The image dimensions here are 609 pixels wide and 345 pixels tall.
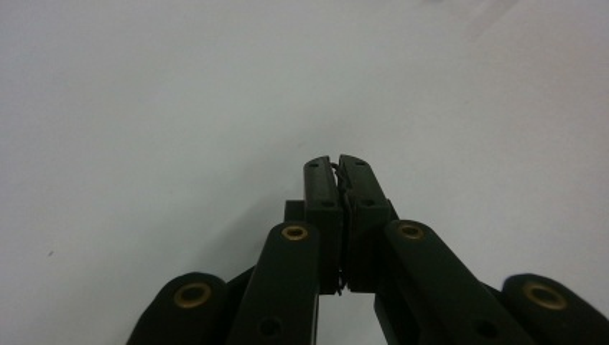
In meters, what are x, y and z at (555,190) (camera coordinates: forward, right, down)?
(0.165, 0.135, 0.010)

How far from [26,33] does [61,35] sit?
2.3cm

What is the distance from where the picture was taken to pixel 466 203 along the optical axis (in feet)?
0.530

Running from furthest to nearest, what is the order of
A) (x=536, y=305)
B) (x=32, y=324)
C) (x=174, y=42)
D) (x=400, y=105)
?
(x=174, y=42)
(x=400, y=105)
(x=32, y=324)
(x=536, y=305)

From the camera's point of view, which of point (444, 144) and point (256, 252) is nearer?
point (256, 252)

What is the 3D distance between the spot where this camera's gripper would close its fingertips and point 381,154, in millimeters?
71

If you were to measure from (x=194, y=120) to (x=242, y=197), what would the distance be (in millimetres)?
57

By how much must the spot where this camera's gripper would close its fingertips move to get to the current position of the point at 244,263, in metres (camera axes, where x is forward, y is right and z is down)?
(0.036, -0.039, 0.037)

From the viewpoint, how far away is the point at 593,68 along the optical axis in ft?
0.653

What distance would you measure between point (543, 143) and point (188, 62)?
0.720 feet

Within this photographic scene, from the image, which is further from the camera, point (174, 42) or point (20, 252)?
point (174, 42)

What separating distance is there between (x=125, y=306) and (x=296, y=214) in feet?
0.349

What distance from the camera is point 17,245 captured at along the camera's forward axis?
0.498 ft

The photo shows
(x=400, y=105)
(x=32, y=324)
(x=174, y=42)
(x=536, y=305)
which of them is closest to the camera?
(x=536, y=305)

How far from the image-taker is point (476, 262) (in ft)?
0.491

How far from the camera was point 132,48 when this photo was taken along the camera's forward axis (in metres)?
0.204

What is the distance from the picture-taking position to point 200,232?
0.155m

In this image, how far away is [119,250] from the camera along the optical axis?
151mm

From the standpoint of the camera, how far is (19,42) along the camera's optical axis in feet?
0.674

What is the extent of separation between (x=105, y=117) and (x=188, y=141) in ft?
0.179

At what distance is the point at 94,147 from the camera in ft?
0.571

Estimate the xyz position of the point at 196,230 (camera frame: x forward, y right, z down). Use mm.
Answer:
(155, -53, 29)

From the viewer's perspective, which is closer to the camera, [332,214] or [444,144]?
[332,214]

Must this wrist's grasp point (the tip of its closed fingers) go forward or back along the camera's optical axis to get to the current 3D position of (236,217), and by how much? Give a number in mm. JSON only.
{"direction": "forward", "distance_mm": 46}

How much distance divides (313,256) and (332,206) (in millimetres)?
19

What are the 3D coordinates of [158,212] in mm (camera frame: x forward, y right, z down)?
(159, -74, 21)

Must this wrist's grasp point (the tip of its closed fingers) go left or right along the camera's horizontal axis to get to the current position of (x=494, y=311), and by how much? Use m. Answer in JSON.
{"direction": "right", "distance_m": 0.020}
